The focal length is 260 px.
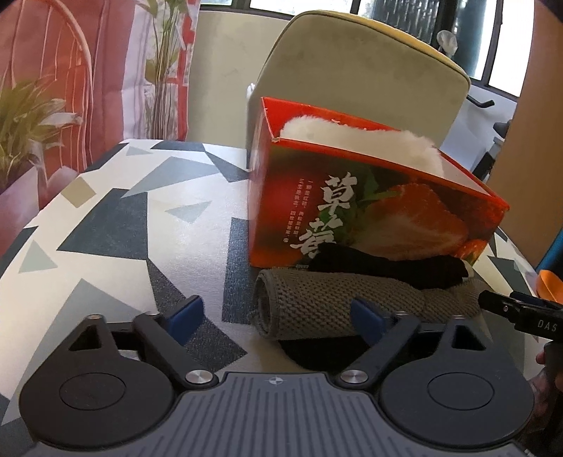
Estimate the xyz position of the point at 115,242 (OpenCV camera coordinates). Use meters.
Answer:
(-0.168, 0.005, 0.237)

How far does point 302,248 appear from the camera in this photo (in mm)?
238

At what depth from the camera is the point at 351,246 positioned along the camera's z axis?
0.242 meters

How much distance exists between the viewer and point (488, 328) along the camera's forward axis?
0.234 m

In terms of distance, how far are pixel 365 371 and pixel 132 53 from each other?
60.0 cm

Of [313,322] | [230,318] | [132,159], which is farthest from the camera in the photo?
[132,159]

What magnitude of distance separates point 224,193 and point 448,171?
0.344m

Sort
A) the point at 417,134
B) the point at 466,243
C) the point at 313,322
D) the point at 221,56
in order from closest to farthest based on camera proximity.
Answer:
the point at 313,322 < the point at 466,243 < the point at 417,134 < the point at 221,56

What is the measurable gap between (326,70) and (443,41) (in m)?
1.750

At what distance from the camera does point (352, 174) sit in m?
0.196

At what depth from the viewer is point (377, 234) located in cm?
23.5

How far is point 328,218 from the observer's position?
0.719 feet

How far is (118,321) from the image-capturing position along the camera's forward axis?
0.172 m

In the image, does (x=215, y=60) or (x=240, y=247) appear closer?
(x=240, y=247)

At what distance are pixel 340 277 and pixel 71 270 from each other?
0.244 meters

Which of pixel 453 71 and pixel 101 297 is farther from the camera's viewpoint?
pixel 453 71

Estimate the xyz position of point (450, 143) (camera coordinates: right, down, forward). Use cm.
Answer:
(92.9, -50.1, 111.9)

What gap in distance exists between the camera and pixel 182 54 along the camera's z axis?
1.948 feet

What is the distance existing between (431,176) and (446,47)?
1.963 meters

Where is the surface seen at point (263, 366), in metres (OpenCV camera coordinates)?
(-0.010, 0.093, 0.174)

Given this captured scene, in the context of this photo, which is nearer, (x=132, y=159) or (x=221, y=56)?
(x=132, y=159)

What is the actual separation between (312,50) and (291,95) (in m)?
0.101

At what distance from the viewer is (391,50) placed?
33.0cm
